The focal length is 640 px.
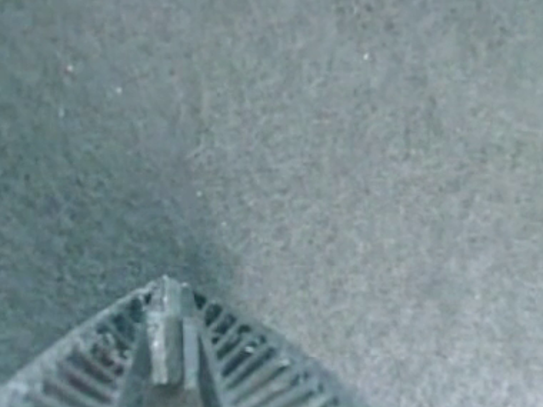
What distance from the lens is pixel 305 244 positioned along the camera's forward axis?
0.478ft

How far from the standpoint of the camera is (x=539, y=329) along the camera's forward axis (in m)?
0.153

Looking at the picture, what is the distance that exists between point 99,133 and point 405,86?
0.235 feet

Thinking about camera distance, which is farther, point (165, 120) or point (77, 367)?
point (165, 120)

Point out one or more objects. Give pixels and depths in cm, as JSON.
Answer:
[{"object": "bare black cloth", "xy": [332, 69], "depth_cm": 15.1}]

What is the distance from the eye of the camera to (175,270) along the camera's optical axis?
142 mm

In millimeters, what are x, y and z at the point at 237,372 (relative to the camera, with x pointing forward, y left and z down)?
(105, 6, 28)

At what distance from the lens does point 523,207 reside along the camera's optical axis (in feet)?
0.507

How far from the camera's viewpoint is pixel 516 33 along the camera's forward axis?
15.3cm

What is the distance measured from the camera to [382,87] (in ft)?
0.499

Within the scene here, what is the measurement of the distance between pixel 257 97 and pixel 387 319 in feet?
0.192

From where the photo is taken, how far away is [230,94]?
0.147m

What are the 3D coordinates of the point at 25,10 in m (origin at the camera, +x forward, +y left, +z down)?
(0.139, 0.054, -0.043)

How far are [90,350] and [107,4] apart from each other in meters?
0.079

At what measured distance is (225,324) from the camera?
0.388 ft

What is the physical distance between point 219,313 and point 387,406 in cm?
5.0

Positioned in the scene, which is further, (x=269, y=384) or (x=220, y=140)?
(x=220, y=140)
